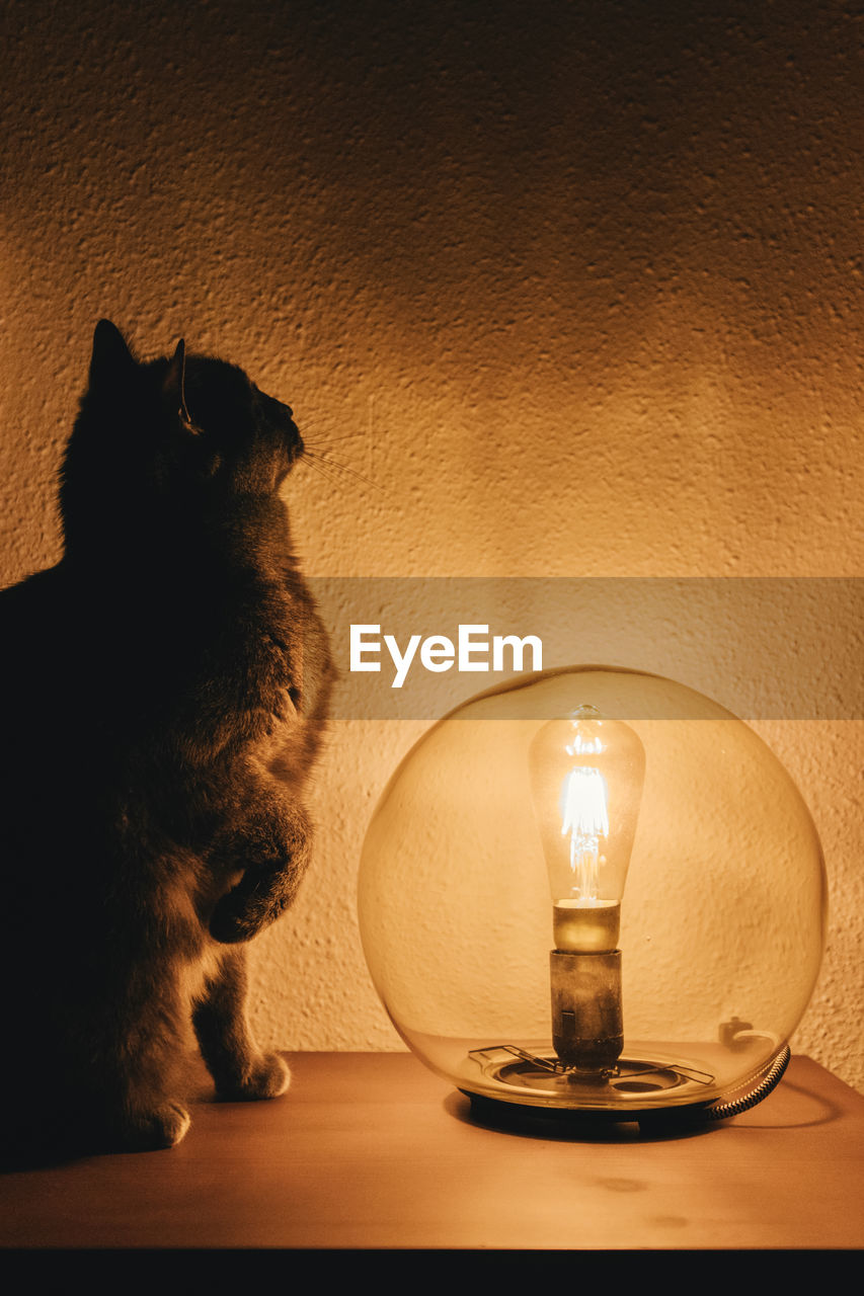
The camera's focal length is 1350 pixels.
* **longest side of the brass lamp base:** 16 cm
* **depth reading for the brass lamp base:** 71 cm
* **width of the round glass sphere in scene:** 25 cm
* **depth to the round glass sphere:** 73 cm
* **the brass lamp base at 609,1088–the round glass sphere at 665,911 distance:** 10 cm
